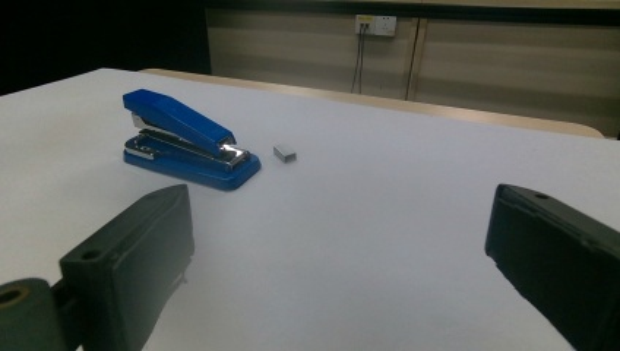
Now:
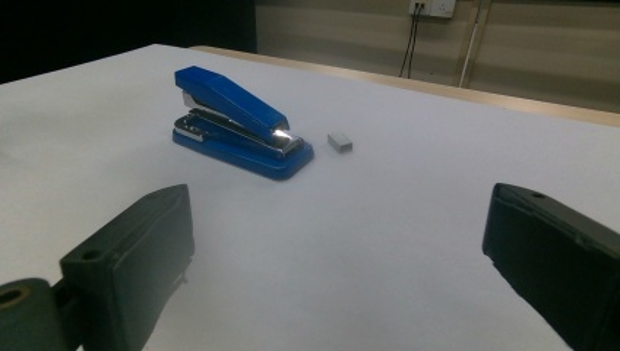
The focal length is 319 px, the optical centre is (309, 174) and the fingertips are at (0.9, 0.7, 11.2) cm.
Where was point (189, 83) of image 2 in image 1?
[138, 105]
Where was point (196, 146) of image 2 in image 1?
[147, 165]
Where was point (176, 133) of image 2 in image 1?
[126, 154]
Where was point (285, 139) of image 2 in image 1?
[233, 153]
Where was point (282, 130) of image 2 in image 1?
[229, 145]
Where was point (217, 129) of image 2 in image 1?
[167, 147]
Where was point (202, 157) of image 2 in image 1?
[153, 174]
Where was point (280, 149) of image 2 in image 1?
[227, 162]
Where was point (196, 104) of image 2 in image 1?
[146, 125]
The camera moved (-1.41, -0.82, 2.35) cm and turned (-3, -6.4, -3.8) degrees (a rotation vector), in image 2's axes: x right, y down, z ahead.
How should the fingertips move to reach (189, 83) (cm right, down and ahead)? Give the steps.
In image 1: (138, 105)
Lens distortion: small
Without the rotation = (138, 105) rotated by (3, 6.4, 3.8) degrees = (185, 82)
Disparity in x = 185 - 189 = -4 px, too small to triangulate
Depth ≈ 26.7 cm
Right of the camera = (x - centre x) · depth / focal length = (189 - 309) · 26.7 / 319 = -10.0 cm
Down from the camera = (y - centre y) · depth / focal length = (83 - 174) · 26.7 / 319 = -7.6 cm
Offset = (right, down, depth) - fingertips = (-10.0, -7.6, 26.7) - (0.9, 0.7, 11.2) = (-10.9, -8.3, 15.5) cm
Between the fingers? no
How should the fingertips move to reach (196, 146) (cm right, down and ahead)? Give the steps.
In image 1: (147, 165)
Lens distortion: small
Without the rotation = (147, 165) rotated by (3, 6.4, 3.8) degrees = (191, 140)
Disparity in y = 140 - 146 = -6 px, too small to triangulate
Depth ≈ 27.5 cm
Right of the camera = (x - centre x) · depth / focal length = (196 - 309) · 27.5 / 319 = -9.7 cm
Down from the camera = (y - centre y) · depth / focal length = (146 - 174) · 27.5 / 319 = -2.4 cm
Offset = (right, down, depth) - fingertips = (-9.7, -2.4, 27.5) - (0.9, 0.7, 11.2) = (-10.6, -3.1, 16.3) cm
Between the fingers? no
